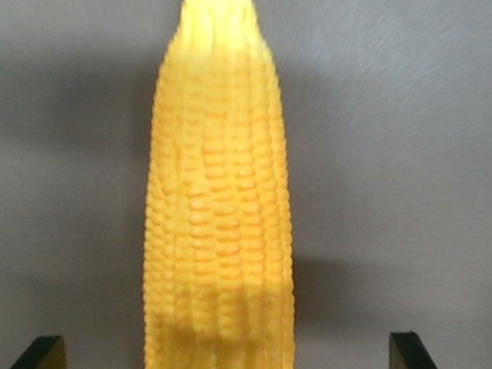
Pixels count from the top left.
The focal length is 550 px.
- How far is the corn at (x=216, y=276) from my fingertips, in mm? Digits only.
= 25
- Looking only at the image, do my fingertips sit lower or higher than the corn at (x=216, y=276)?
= lower
